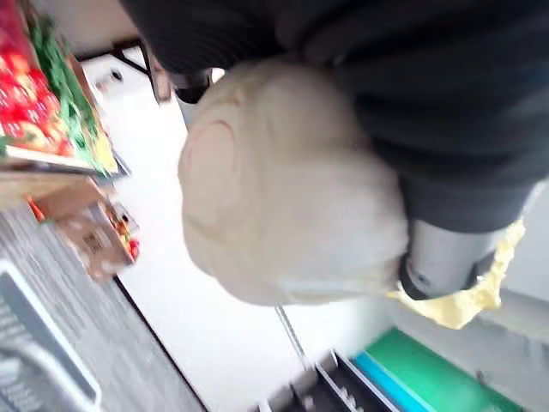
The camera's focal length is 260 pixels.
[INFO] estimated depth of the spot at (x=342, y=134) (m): 0.07
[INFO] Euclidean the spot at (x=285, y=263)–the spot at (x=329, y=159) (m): 0.03
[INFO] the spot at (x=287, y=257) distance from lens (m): 0.07
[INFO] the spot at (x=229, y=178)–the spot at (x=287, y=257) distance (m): 0.03
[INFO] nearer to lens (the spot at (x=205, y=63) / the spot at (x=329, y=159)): spot at (x=329, y=159)
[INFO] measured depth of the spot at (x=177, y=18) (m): 0.07
